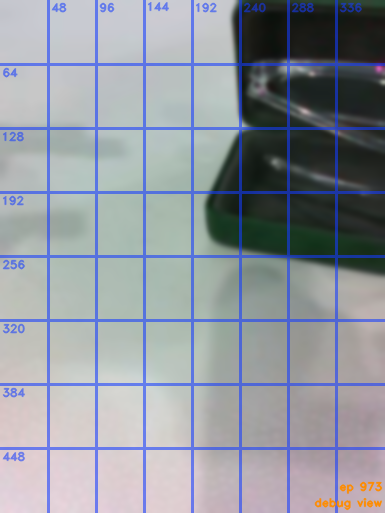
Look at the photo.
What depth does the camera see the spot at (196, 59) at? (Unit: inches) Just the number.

13

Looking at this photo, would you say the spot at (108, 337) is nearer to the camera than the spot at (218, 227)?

yes

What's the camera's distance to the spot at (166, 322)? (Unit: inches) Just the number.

7

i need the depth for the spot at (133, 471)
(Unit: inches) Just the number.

5

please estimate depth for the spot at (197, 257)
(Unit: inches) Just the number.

8

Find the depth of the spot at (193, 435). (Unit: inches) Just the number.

6

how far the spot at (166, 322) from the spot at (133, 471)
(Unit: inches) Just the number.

2

